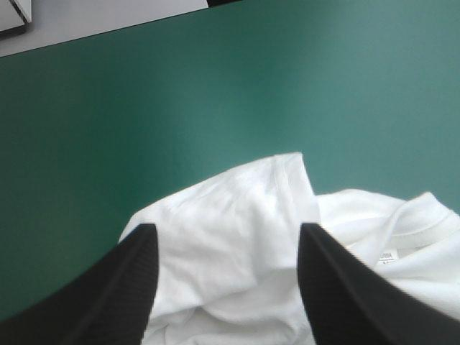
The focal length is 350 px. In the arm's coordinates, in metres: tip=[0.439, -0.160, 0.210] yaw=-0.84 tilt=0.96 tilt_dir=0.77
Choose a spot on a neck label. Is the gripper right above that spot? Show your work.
Neck label: at (387, 255)
Spot straight below the gripper: (246, 315)
Error right in the image ≈ 0.097 m
Error up in the image ≈ 0.034 m
Image right, in the arm's axes = (cos(yaw), sin(yaw)) = (cos(-0.84), sin(-0.84)) = (0.667, -0.745)
Image up, in the arm's axes = (-sin(yaw), cos(yaw)) = (0.745, 0.667)
Move = error right × image right + error up × image up = 0.097 × (0.667, -0.745) + 0.034 × (0.745, 0.667) = (0.090, -0.050) m
Goal = tip + move = (0.439, -0.160) + (0.090, -0.050) = (0.529, -0.210) m
Length of the move = √(0.090² + (-0.050)²) = 0.103 m
Lined up (within 0.02 m)? 0.103 ≥ 0.02, so no
